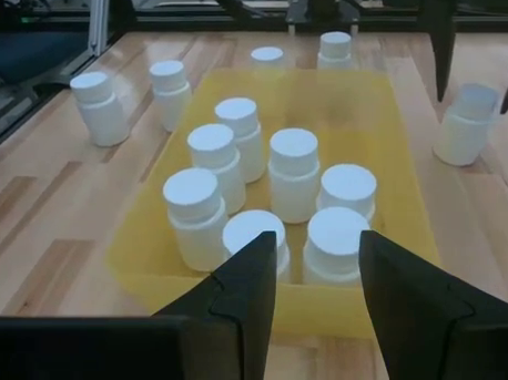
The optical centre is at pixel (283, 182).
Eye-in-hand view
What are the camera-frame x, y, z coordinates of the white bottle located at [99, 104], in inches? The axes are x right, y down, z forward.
(-7.4, -3.1, 14.3)

